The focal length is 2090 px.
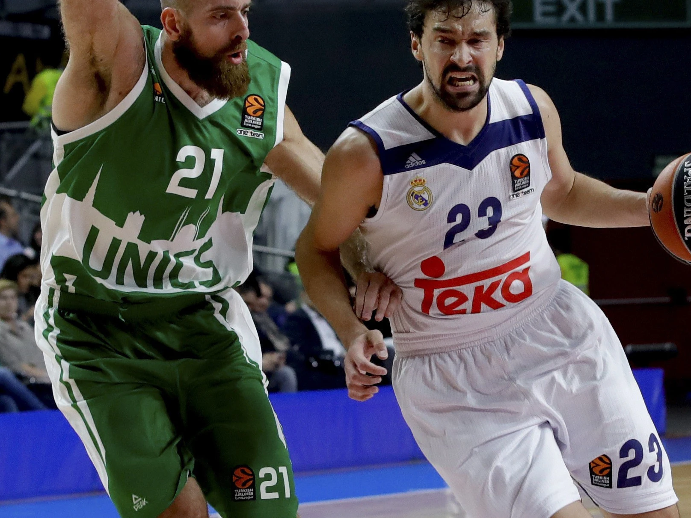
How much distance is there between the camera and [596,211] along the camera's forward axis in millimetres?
6639

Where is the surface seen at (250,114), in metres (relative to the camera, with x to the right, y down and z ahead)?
(-0.29, -0.44, 6.38)

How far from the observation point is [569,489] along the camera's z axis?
18.5 ft

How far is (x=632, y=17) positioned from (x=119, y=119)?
2324cm

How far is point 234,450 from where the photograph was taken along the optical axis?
5938 millimetres

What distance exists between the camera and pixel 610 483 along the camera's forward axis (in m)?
5.89

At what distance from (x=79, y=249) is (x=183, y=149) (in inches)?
16.9

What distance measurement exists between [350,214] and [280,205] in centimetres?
1661

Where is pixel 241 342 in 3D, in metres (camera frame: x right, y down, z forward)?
(-0.32, 0.26, 6.38)

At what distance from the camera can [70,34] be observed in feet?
18.5

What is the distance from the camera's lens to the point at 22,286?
53.0 ft

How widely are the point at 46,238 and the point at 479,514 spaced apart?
1.55 meters

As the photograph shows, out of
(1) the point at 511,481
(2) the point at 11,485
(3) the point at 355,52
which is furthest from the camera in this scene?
(3) the point at 355,52

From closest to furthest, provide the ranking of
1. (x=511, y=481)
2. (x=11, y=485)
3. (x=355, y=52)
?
(x=511, y=481)
(x=11, y=485)
(x=355, y=52)

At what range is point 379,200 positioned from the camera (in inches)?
239

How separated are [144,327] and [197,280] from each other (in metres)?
0.21

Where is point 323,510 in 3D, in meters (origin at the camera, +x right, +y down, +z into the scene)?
(-0.13, 1.45, 12.08)

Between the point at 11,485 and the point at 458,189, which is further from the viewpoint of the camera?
the point at 11,485

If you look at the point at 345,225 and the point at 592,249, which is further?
the point at 592,249

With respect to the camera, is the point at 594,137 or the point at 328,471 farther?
the point at 594,137

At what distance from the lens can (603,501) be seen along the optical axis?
597 centimetres

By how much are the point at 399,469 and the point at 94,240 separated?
9.70 meters

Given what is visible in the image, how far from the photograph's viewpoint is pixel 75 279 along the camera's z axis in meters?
6.21
